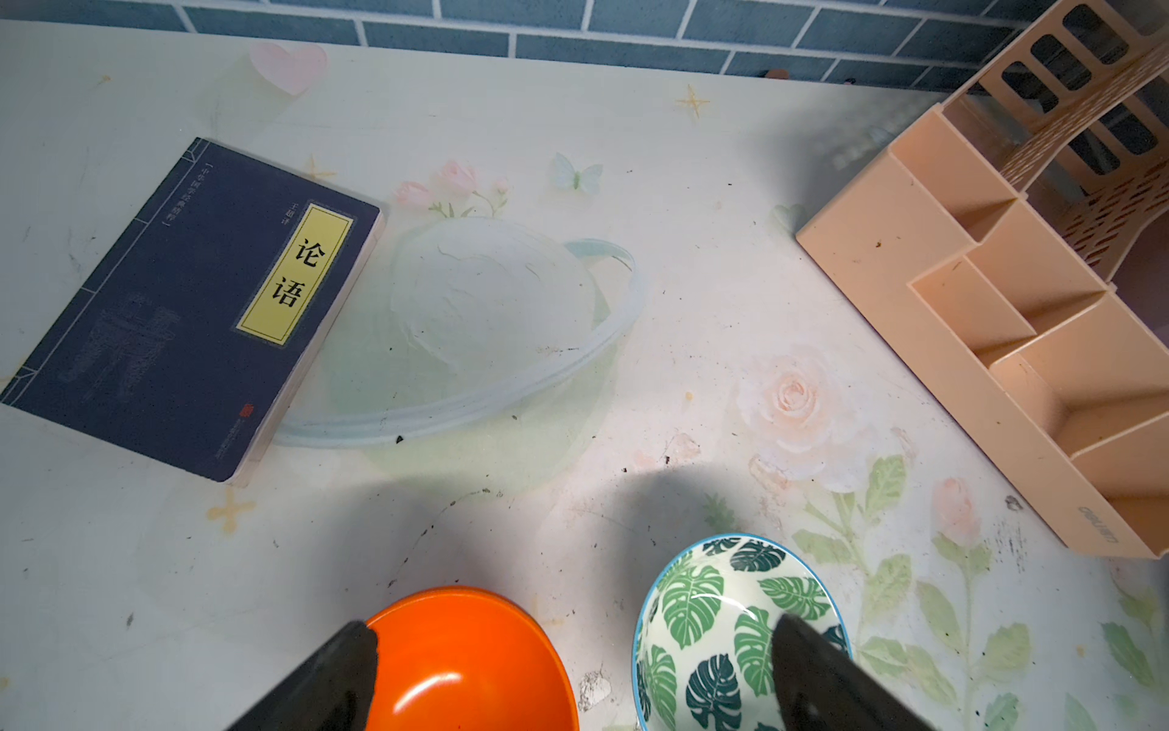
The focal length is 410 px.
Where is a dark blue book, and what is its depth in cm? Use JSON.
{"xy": [168, 363], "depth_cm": 23.2}
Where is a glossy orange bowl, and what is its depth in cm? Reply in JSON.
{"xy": [469, 661], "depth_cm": 21.0}
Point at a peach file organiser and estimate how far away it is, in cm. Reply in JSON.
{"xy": [976, 239], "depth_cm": 26.9}
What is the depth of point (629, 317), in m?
0.30
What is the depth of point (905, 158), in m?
0.29
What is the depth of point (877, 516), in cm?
30.4
